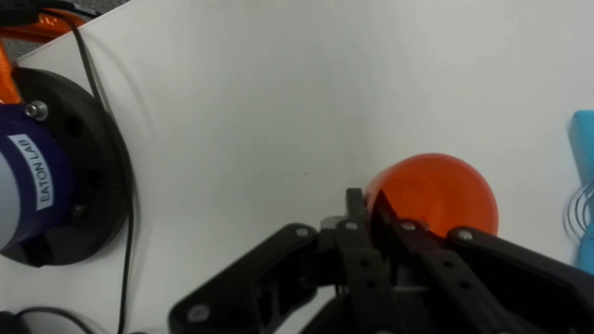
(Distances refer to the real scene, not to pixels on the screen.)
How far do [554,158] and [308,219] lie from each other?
0.161m

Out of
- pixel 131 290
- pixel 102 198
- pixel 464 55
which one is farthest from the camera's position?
pixel 131 290

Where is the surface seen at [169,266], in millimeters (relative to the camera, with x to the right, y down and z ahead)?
(-104, 80, 276)

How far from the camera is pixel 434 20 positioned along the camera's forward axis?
20.4 centimetres

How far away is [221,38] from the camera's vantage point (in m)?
0.226

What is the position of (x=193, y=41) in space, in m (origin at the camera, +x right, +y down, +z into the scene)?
(-0.070, -0.085, 0.229)

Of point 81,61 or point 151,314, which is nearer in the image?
point 81,61

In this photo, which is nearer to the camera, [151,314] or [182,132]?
[182,132]

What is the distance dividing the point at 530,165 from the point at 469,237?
0.133m

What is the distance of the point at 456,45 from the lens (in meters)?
0.205

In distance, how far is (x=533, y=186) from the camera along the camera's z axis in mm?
217

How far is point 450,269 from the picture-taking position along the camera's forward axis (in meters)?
0.095

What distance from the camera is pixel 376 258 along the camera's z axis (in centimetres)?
10.0

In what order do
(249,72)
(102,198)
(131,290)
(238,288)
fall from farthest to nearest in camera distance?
(131,290), (102,198), (249,72), (238,288)

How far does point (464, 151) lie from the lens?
219 mm

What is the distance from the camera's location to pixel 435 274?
0.093 m

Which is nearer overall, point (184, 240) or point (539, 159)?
point (539, 159)

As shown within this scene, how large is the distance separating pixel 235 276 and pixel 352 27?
17.2 cm

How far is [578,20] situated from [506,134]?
0.236ft

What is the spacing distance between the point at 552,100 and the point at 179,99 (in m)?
0.239

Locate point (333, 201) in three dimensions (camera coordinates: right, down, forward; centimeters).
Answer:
(2.5, 2.4, 24.0)

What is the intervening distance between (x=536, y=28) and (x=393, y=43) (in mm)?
80

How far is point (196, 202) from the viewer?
0.847ft
